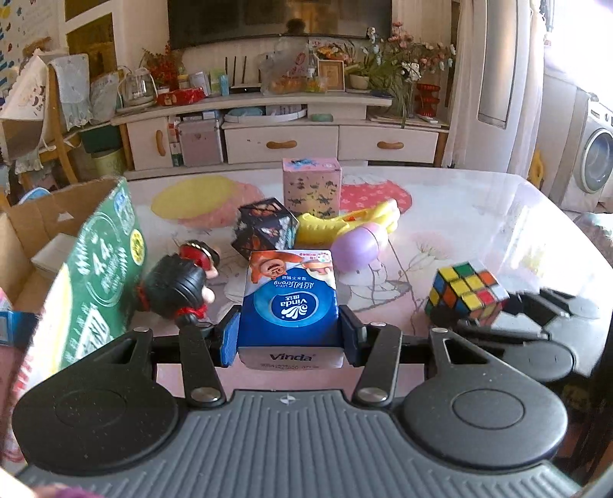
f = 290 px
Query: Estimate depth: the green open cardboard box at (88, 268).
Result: 16.5 centimeters
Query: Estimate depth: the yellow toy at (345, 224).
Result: 29.2 centimeters
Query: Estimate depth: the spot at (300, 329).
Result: 12.3 centimeters
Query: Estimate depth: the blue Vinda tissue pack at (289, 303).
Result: 13.4 centimeters
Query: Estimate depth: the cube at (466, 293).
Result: 18.4 centimeters
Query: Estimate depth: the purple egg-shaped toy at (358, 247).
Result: 26.7 centimeters
